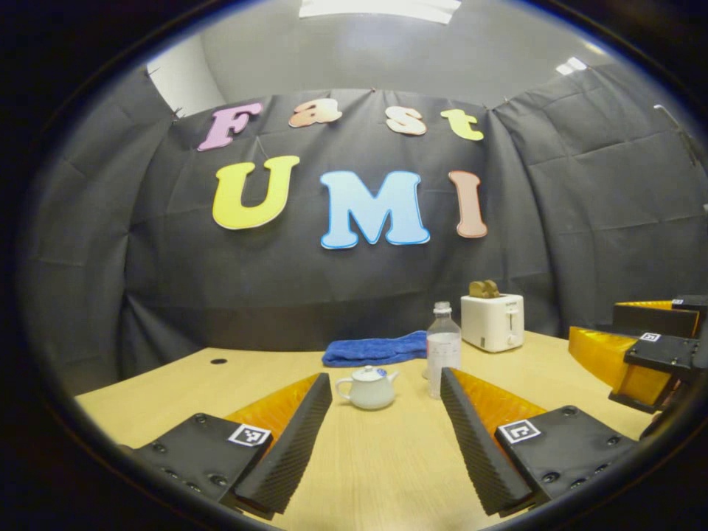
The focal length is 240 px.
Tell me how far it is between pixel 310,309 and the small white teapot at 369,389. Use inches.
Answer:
roughly 17.8 inches
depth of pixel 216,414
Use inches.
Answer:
roughly 11.6 inches
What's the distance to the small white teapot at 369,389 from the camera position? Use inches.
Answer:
roughly 13.8 inches
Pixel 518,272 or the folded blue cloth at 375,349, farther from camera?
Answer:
pixel 518,272
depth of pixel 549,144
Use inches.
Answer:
roughly 25.3 inches
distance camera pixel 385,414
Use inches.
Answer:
roughly 12.8 inches
